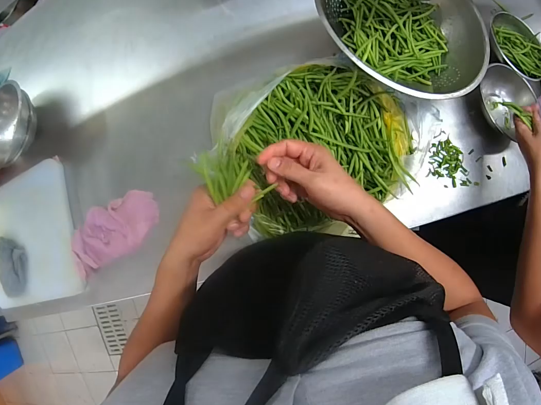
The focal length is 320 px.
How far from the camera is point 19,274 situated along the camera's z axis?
2.110 ft

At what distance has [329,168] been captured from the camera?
376 mm

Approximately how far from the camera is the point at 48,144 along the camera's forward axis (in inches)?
26.76

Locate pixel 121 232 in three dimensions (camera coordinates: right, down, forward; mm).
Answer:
(-313, 60, 617)

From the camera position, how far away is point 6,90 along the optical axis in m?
0.615

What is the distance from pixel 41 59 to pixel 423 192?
1085 mm

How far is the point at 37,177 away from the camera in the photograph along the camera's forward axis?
0.659m

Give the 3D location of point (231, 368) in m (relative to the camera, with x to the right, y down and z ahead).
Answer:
(-0.027, 0.123, 0.213)

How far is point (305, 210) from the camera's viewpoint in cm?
53.8

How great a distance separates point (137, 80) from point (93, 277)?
0.477m

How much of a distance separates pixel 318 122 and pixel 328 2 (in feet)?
0.812

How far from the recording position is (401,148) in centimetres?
53.9

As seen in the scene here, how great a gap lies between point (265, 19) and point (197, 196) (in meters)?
0.466

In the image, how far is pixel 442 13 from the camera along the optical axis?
528mm

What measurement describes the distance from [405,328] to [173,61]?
0.678 metres

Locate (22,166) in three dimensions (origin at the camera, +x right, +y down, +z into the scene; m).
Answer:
(-0.660, -0.121, 0.663)

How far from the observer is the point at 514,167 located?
1.819ft

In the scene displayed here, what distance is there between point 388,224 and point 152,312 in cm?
33.1
